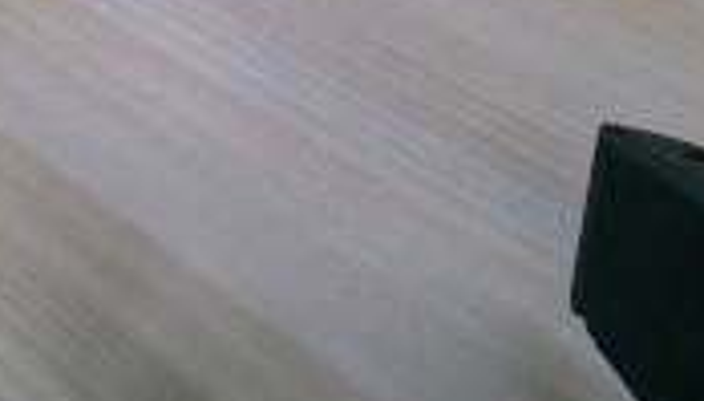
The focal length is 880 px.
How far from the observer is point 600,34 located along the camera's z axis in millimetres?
146

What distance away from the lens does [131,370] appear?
122mm

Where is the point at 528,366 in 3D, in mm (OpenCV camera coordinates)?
(22, 21, 123)

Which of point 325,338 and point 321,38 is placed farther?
point 321,38

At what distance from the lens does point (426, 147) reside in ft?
0.452

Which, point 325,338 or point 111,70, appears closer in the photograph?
point 325,338

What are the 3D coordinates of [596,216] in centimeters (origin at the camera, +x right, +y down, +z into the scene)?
(2.4, 0.1, 9.7)

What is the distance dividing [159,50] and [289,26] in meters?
0.023

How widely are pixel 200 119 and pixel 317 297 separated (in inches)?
1.40

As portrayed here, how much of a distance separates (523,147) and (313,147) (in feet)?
0.102

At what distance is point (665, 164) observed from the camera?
0.285 feet

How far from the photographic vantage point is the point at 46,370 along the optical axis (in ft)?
0.402

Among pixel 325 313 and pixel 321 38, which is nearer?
pixel 325 313

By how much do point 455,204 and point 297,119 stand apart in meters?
0.028

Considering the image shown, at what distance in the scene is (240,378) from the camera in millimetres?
122

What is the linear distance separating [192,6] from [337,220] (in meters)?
0.049

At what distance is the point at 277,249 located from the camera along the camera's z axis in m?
0.131

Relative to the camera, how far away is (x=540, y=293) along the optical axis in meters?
0.127

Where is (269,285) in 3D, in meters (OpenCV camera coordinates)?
(-0.012, 0.012, 0.128)

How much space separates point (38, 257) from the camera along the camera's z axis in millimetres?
130
